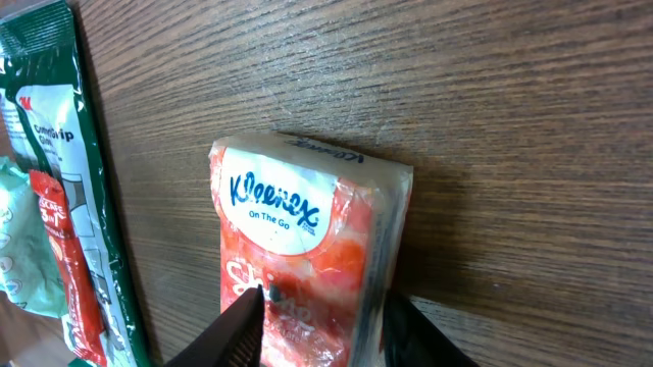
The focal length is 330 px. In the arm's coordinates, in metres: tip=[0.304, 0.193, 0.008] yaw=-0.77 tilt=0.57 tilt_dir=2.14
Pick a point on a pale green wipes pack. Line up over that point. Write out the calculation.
Pale green wipes pack: pixel (31, 279)
Going straight down, the gripper lands at: (322, 304)
Gap right in the picture ≈ -0.237 m
Gap up in the picture ≈ -0.073 m (as if seen from straight overhead; perspective puts the point's pixel above the landing spot)
Picture right, in the arm's axes = (cos(yaw), sin(yaw)) = (cos(-0.77), sin(-0.77)) = (0.718, -0.696)
Picture up, in the arm's axes = (-sin(yaw), cos(yaw)) = (0.696, 0.718)
Move = gap right × picture right + gap up × picture up = -0.237 × (0.718, -0.696) + (-0.073) × (0.696, 0.718) = (-0.221, 0.113) m
New position = tip + move = (0.304, 0.193) + (-0.221, 0.113) = (0.083, 0.306) m
Length of the move = √((-0.221)² + 0.113²) = 0.248 m
Lined up before the move (within 0.02 m)? 0.248 ≥ 0.02, so no
